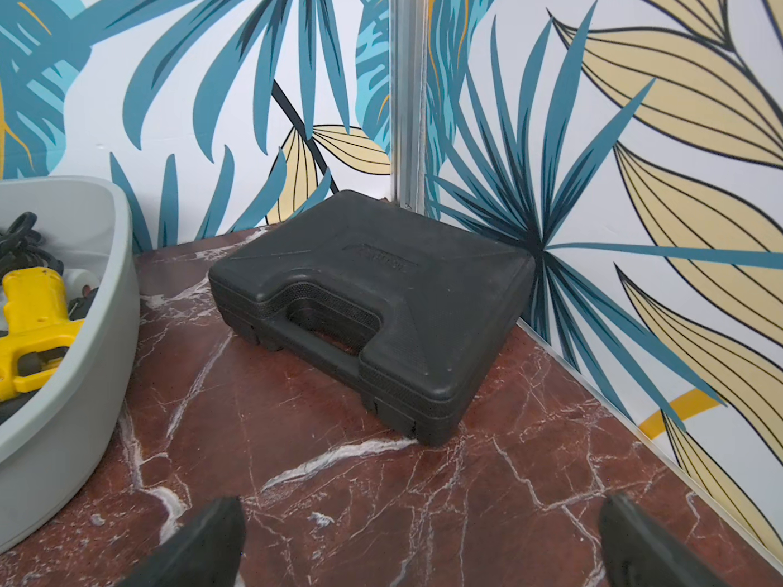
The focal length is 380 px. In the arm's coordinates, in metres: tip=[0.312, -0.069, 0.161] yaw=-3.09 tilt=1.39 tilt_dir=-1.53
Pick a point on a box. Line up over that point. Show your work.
Box: pixel (37, 435)
Spot straight below the gripper: below the image
Error right in the image ≈ -0.187 m
Error up in the image ≈ 0.064 m
Image right, in the arm's axes = (cos(yaw), sin(yaw)) = (cos(-3.09), sin(-3.09)) = (-0.999, -0.052)
Image up, in the arm's axes = (-sin(yaw), cos(yaw)) = (0.052, -0.999)
Move = error right · image right + error up · image up = -0.187 · (-0.999, -0.052) + 0.064 · (0.052, -0.999) = (0.190, -0.054) m
Target = tip + move = (0.312, -0.069) + (0.190, -0.054) = (0.502, -0.123) m
Length of the move = √(0.190² + (-0.054)²) = 0.198 m
Lined up to begin with (within 0.02 m)? 0.198 ≥ 0.02, so no
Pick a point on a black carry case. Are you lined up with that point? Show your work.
Black carry case: pixel (379, 296)
Spot straight below the gripper: below the image
Error right in the image ≈ -0.029 m
Error up in the image ≈ 0.189 m
Image right, in the arm's axes = (cos(yaw), sin(yaw)) = (cos(-3.09), sin(-3.09)) = (-0.999, -0.052)
Image up, in the arm's axes = (-sin(yaw), cos(yaw)) = (0.052, -0.999)
Move = error right · image right + error up · image up = -0.029 · (-0.999, -0.052) + 0.189 · (0.052, -0.999) = (0.039, -0.187) m
Target = tip + move = (0.312, -0.069) + (0.039, -0.187) = (0.351, -0.256) m
Length of the move = √(0.039² + (-0.187)²) = 0.191 m
Lined up (within 0.02 m)? 0.191 ≥ 0.02, so no
